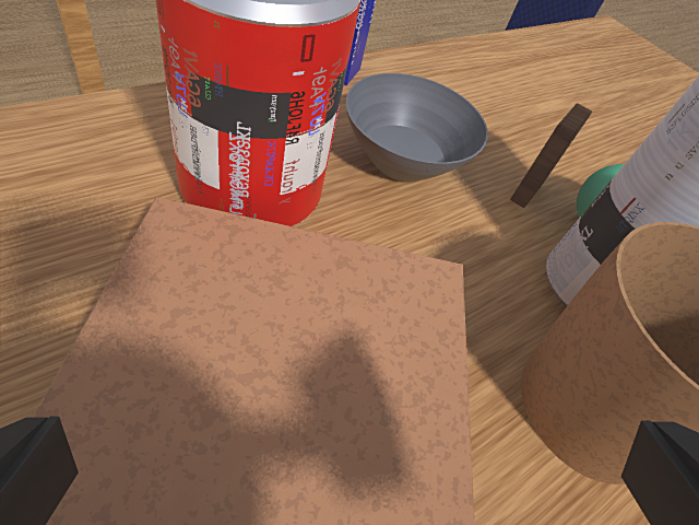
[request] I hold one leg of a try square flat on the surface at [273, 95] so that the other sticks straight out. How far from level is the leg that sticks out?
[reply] 0 degrees
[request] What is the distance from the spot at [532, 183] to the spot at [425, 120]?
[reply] 0.077 metres
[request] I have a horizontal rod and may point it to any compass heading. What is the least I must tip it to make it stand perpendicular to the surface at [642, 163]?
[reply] 0 degrees
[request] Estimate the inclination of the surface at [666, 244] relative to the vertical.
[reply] 3 degrees
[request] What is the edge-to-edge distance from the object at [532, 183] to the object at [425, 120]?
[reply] 0.029 metres
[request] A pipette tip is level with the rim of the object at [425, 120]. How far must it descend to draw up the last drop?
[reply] 0.026 metres
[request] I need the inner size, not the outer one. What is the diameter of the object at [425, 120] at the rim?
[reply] 0.080 metres
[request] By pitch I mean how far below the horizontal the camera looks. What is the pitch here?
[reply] 50 degrees
